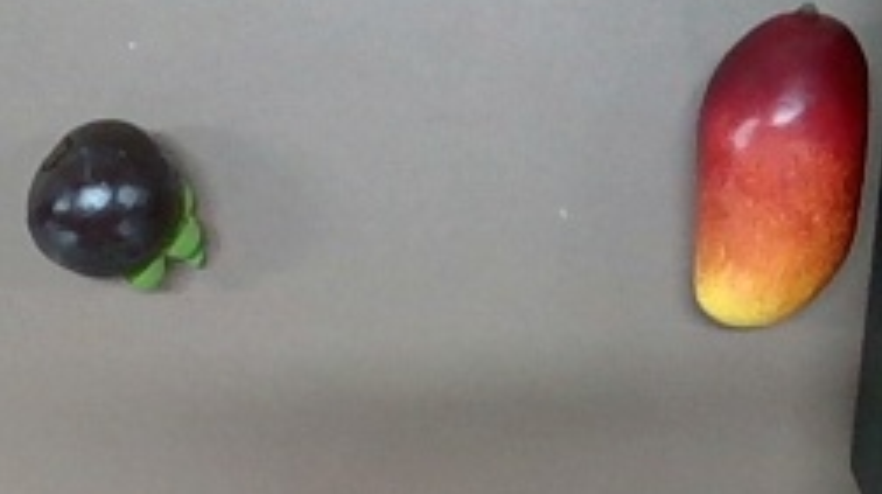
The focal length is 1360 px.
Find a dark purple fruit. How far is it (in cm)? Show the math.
Position in the image: (110, 201)
Endpoints: (29, 203), (190, 203)
Size in the image = 190 - 29 = 161 px
Actual size ~ 6.1 cm
Depth = focal length * actual size / size in the image = 1360 * 6.1 / 161 = 51.5 cm
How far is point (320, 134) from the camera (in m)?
0.56
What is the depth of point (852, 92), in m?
0.49
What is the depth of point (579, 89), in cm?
54.9
